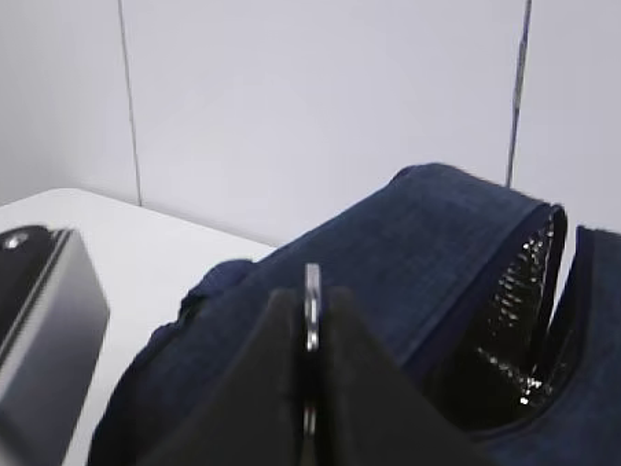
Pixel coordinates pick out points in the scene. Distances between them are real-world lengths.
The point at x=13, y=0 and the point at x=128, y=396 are seven hundred nineteen millimetres apart.
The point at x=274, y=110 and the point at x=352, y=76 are ninety-one millimetres apart.
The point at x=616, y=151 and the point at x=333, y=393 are four hundred fourteen millimetres apart.
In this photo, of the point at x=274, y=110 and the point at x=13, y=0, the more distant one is the point at x=13, y=0.
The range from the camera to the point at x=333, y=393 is eighty-seven millimetres.
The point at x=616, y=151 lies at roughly four hundred forty-three millimetres from the camera.
